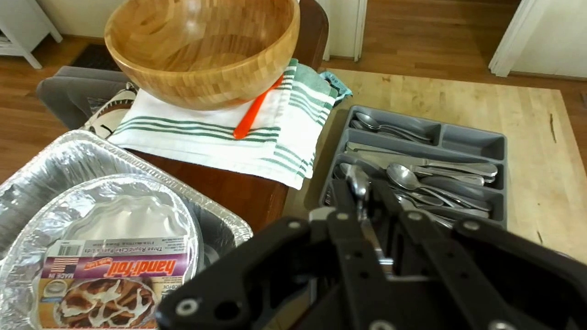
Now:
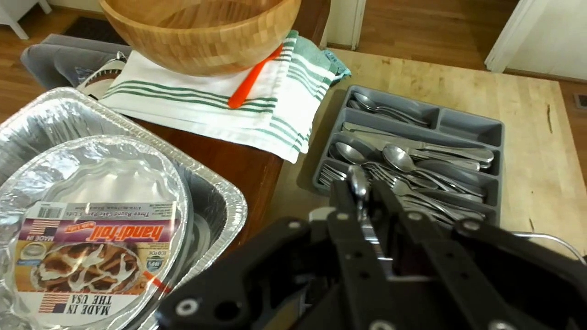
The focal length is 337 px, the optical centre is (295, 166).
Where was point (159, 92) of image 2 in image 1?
[167, 126]
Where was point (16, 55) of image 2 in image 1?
[31, 85]
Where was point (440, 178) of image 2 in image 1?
[445, 195]
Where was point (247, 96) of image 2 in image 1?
[251, 126]
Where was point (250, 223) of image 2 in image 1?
hidden
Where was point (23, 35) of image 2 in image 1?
[36, 65]
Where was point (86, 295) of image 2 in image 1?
[105, 328]
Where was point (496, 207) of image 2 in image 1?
[502, 222]
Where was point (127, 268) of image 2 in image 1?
[143, 303]
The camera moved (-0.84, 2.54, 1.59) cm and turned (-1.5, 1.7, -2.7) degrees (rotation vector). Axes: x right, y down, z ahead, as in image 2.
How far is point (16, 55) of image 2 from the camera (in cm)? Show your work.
In image 1: (31, 85)
Lens distortion: small
With the camera's turn undone = (31, 85) rotated by (1.5, -1.7, 2.7) degrees = (17, 61)
Disparity in y = 61 − 55 = 6 px, too small to triangulate
Depth ≈ 212.8 cm
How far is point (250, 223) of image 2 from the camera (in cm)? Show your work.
In image 1: hidden, so can't triangulate
Depth ≈ 41.2 cm
